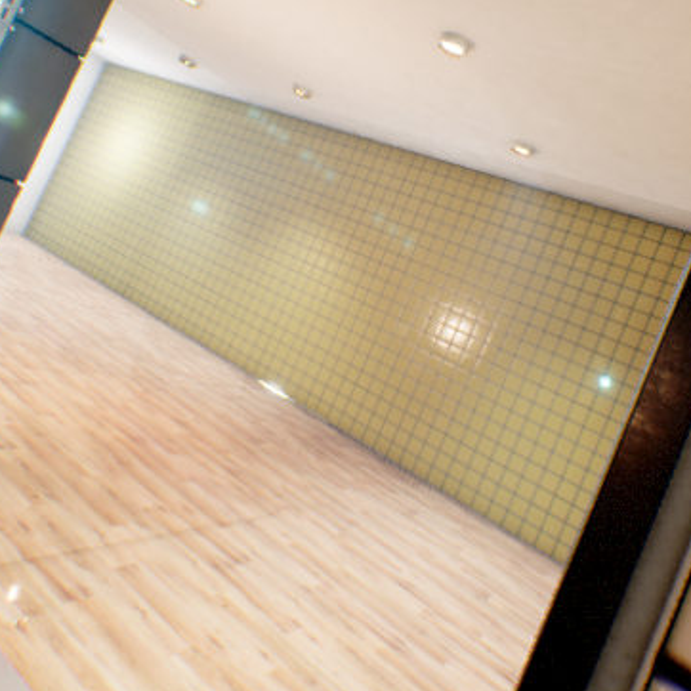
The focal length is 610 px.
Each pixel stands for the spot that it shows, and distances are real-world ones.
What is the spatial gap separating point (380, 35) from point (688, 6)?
3.04 meters

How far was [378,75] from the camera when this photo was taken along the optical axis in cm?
661

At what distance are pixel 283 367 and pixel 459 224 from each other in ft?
12.0

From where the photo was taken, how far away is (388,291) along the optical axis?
30.6 ft

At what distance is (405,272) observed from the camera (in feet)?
30.3

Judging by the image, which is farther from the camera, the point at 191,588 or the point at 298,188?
the point at 298,188

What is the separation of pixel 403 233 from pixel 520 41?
196 inches

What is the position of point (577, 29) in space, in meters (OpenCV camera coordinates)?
(1.63, -2.21, 3.87)

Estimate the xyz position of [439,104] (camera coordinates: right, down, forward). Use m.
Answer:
(1.10, -2.80, 6.65)

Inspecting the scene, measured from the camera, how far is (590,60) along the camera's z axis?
4194 mm

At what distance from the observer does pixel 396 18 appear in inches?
195

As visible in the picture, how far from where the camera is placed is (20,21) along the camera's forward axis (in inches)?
89.0

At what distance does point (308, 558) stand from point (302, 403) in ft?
15.7

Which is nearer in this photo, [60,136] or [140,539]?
[140,539]

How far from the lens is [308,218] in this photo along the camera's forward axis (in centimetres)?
1030

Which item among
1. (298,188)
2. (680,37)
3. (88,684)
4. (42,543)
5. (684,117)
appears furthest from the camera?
(298,188)

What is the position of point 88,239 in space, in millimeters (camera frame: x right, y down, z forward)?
(-5320, -2313, 13151)

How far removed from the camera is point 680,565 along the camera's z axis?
78cm

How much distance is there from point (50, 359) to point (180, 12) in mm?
4580

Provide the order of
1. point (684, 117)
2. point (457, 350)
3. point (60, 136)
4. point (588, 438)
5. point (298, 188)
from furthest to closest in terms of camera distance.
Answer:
point (60, 136) > point (298, 188) > point (457, 350) > point (588, 438) > point (684, 117)

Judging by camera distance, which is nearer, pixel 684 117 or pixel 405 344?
pixel 684 117

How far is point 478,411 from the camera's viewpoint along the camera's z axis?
8.41 m

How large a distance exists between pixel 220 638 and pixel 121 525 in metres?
1.16
